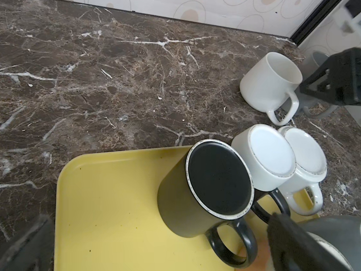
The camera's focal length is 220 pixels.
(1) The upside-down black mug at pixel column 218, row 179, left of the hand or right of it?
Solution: Right.
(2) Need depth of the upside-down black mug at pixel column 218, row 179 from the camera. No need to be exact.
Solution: 225 millimetres.
